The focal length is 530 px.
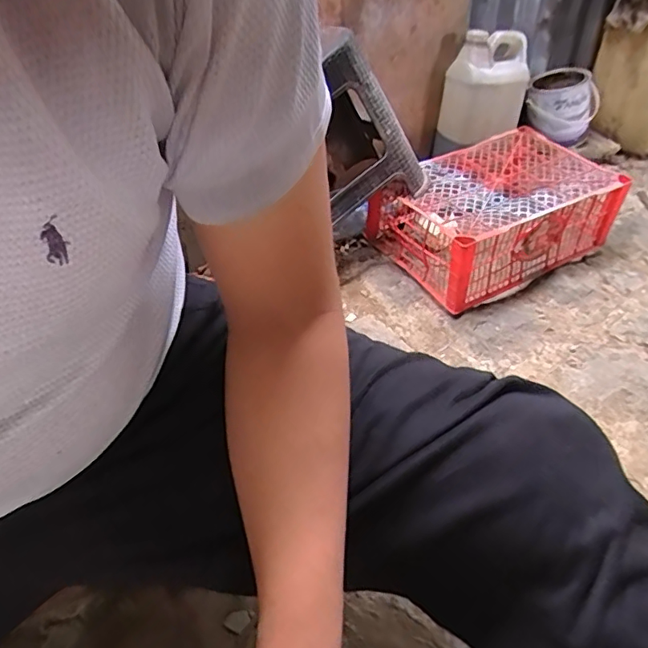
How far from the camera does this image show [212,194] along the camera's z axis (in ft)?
0.955

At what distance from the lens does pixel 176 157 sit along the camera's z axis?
270 millimetres

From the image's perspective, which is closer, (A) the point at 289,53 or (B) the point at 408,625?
(A) the point at 289,53

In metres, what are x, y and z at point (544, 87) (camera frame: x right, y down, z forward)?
(0.483, -0.520, 1.154)

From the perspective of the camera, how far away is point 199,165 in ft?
0.901

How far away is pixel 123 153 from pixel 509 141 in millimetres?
945

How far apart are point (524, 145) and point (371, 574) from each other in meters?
0.844

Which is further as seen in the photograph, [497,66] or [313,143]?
[497,66]

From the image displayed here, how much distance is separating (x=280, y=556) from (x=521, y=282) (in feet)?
2.421

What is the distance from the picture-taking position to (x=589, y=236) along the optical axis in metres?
0.980

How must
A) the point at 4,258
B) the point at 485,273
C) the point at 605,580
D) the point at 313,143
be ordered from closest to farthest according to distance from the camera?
the point at 4,258 → the point at 313,143 → the point at 605,580 → the point at 485,273

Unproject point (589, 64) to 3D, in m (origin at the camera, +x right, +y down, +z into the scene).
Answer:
(0.606, -0.593, 1.202)

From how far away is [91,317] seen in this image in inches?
11.42

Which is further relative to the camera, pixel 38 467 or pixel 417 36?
pixel 417 36

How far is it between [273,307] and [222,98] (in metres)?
0.144

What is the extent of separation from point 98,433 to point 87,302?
0.118 metres

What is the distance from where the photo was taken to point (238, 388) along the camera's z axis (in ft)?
1.252

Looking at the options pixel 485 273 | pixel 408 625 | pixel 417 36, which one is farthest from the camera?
pixel 417 36

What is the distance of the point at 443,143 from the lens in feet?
3.860

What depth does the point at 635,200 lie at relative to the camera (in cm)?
107.7

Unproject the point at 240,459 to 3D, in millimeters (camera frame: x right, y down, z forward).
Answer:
(-60, 98, 380)

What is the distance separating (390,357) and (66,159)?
32.3 centimetres

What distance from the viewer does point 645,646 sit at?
0.386m
